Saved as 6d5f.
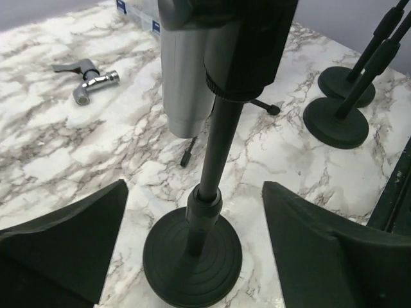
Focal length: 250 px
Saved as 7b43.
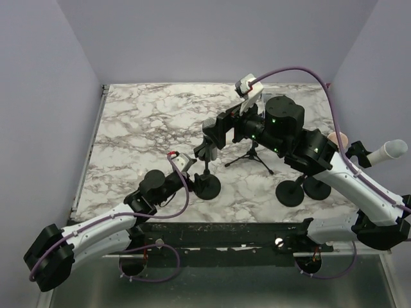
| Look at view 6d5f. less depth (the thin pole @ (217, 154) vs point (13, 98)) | The thin pole @ (217, 154) |
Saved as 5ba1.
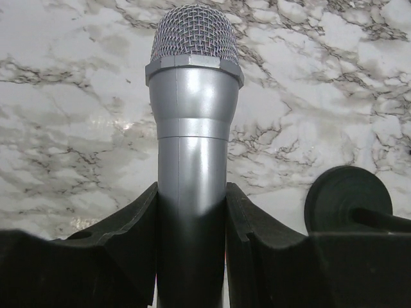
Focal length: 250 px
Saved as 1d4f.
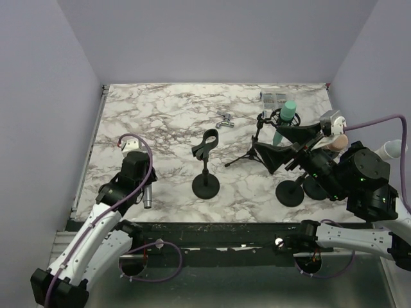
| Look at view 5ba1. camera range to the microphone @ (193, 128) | 11.0 centimetres |
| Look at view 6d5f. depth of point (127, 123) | 38.6 centimetres |
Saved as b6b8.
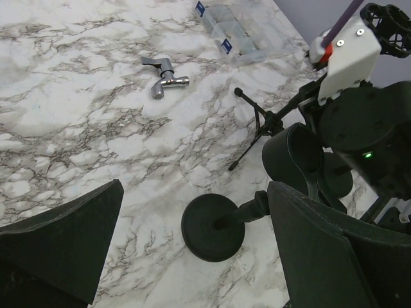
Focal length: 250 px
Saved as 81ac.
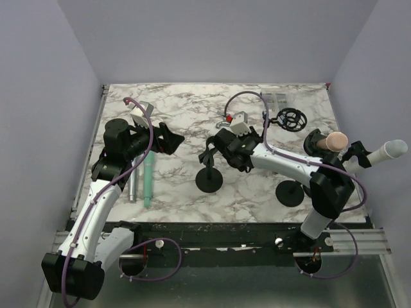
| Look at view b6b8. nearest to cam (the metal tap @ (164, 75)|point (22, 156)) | Point (22, 156) |
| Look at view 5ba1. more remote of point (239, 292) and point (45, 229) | Point (45, 229) |
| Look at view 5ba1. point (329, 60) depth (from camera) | 30.1 centimetres |
